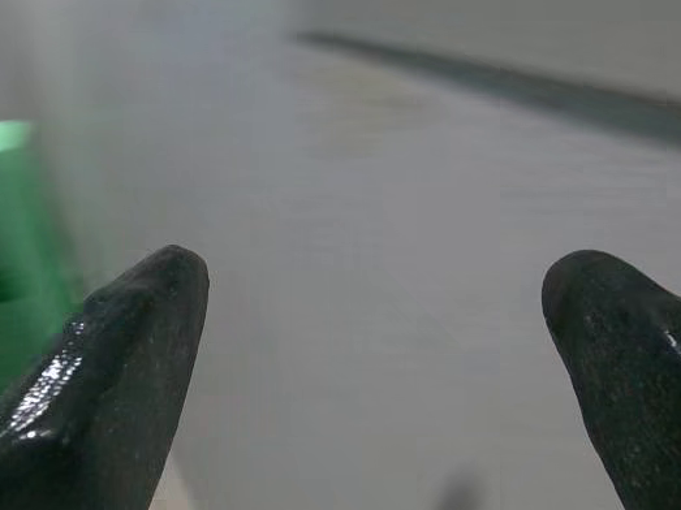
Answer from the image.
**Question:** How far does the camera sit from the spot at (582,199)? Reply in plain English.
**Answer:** The camera sees the spot at (582,199) at a depth of 13.8 centimetres.

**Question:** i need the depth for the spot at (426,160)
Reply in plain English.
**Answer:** From the viewpoint of this photo, the spot at (426,160) is 18.1 centimetres away.

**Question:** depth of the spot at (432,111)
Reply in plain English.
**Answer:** The distance from the camera to the spot at (432,111) comes out to 17.2 centimetres.

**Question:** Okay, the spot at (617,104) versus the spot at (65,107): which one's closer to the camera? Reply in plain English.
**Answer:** Of the spot at (617,104) and the spot at (65,107), the camera is closer to the spot at (617,104).

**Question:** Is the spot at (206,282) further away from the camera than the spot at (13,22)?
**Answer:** no

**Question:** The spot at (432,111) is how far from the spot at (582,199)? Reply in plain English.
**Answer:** The distance from the spot at (582,199) to the spot at (432,111) is 5.7 centimetres.

